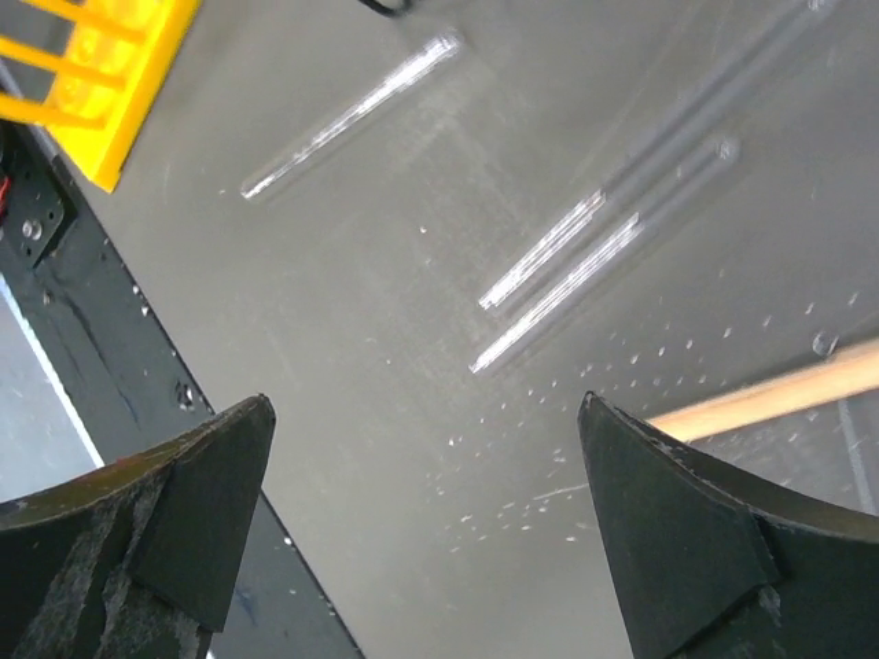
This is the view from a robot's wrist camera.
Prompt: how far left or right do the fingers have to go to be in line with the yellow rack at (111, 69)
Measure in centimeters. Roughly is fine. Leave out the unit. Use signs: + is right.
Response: -21

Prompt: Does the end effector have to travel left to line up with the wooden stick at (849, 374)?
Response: No.

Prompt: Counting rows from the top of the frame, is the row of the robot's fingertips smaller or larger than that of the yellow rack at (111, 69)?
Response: Larger.

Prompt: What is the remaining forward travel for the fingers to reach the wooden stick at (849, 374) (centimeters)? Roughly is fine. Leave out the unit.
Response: 3

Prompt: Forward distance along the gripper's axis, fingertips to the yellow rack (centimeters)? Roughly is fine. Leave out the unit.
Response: 27

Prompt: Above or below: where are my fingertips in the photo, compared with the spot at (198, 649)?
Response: Above.

